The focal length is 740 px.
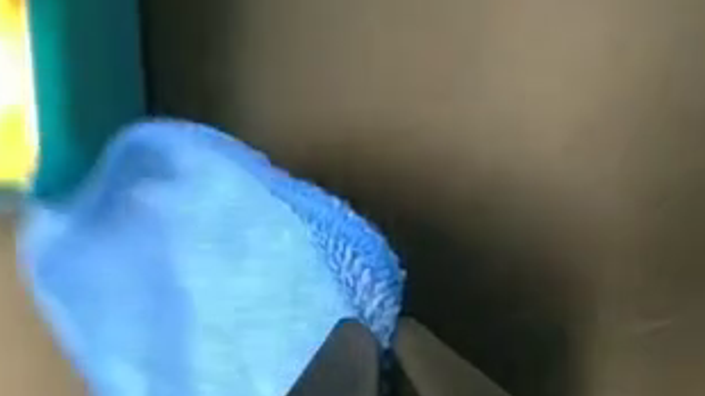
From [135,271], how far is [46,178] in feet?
0.133

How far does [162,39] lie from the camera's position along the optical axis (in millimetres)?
282

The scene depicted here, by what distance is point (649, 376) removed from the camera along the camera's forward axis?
22.1 cm

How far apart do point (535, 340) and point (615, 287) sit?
2.9 centimetres

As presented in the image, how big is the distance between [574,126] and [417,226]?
5.8 centimetres

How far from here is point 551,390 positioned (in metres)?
0.231

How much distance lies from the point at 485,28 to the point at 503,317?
9.2 cm

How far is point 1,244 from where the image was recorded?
1.032 ft

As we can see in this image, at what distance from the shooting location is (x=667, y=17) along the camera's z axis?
218 millimetres

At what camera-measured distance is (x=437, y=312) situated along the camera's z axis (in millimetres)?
244

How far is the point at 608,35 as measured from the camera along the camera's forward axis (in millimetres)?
224

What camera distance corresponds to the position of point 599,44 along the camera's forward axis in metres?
0.225

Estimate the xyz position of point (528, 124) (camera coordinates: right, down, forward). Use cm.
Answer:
(5.4, -2.3, 23.3)

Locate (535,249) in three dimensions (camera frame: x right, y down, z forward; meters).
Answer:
(0.057, 0.016, 0.232)

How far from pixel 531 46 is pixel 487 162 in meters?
0.038

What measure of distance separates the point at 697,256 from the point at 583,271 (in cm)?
3.2

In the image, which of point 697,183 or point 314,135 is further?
point 314,135

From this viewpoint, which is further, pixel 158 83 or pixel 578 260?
pixel 158 83

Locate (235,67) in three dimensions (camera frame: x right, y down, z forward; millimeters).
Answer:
(-43, -48, 270)

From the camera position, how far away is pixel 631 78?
0.727 feet
